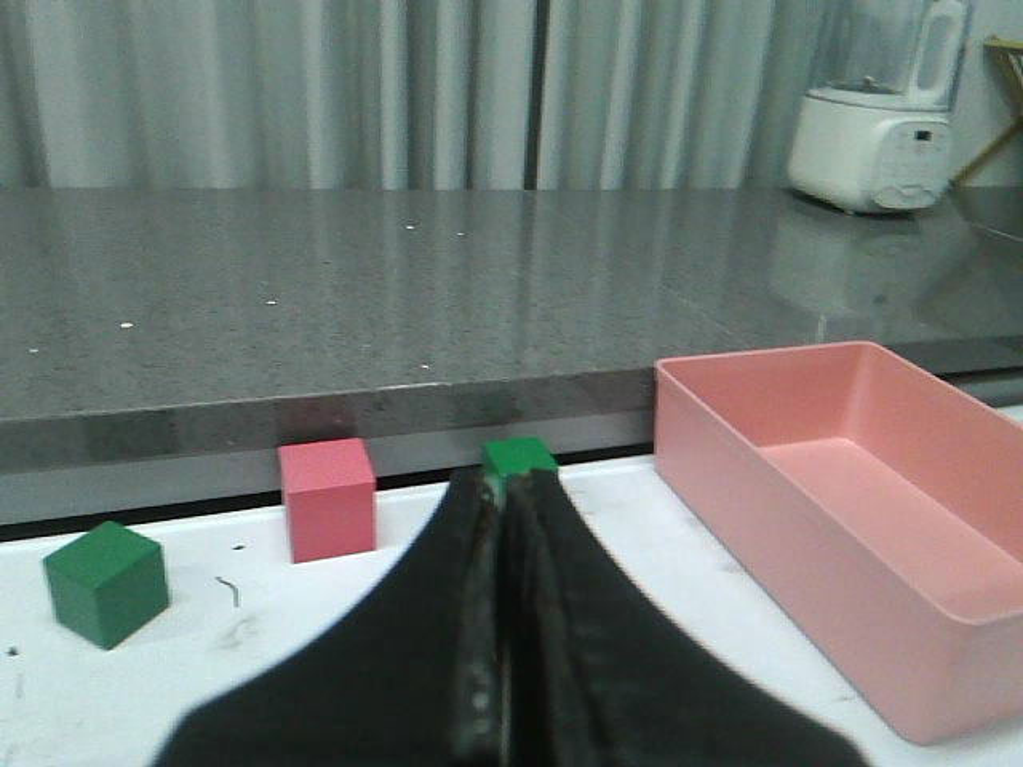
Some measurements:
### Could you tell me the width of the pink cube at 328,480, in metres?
~0.059 m.

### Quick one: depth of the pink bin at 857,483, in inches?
~27.5 in.

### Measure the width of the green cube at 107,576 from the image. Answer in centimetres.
~7.1 cm.

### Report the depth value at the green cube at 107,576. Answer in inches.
~18.2 in.

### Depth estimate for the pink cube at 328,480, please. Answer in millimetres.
~549 mm.

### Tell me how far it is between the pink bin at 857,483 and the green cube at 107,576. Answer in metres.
~0.591 m.

